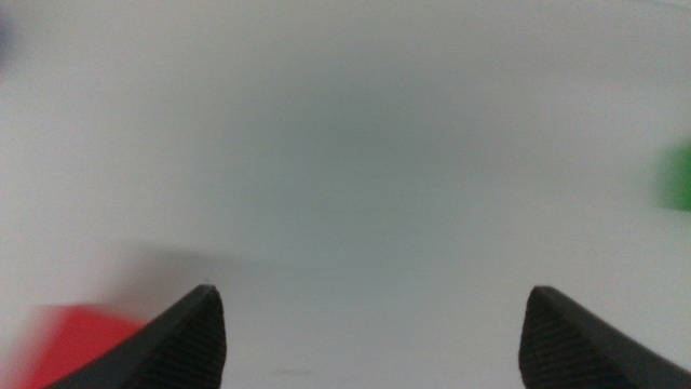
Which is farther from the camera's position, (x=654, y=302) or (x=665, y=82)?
(x=665, y=82)

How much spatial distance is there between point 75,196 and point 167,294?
92 mm

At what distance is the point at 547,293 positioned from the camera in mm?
112

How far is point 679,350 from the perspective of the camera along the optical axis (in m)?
0.372

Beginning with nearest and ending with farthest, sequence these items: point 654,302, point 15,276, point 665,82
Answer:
point 15,276 → point 654,302 → point 665,82

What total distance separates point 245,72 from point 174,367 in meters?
0.311

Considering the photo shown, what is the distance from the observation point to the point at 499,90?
0.405 meters

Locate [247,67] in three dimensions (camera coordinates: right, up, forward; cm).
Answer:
(-7.4, 9.5, 37.2)

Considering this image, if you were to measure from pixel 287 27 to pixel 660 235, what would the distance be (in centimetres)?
33.9

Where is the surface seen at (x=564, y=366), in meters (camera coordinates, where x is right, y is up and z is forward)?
(0.044, -0.035, 0.099)

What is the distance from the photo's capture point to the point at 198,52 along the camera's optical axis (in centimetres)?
36.9

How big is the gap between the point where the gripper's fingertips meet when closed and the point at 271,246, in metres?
0.237

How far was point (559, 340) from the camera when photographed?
100 mm

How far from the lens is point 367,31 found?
394 mm

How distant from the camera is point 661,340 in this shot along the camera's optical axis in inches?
14.63

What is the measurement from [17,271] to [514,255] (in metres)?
0.346

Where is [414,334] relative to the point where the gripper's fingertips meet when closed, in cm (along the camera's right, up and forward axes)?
(4.2, -6.9, 23.0)

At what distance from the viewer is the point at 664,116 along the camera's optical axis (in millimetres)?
422

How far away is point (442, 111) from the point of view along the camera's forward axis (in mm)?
393

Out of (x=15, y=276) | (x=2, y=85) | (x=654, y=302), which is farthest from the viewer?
(x=654, y=302)

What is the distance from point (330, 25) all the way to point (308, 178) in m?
0.126

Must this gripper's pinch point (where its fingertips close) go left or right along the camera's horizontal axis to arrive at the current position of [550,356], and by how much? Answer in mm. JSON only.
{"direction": "right", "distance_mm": 37}

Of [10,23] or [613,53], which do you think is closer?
[10,23]

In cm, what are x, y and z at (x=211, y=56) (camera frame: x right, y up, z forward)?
(-10.1, 10.3, 36.9)

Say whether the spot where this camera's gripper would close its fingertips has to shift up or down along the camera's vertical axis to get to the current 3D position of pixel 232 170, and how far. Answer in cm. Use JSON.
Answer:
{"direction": "up", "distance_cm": 4.8}

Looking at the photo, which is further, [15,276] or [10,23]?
[10,23]

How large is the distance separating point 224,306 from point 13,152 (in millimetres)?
177
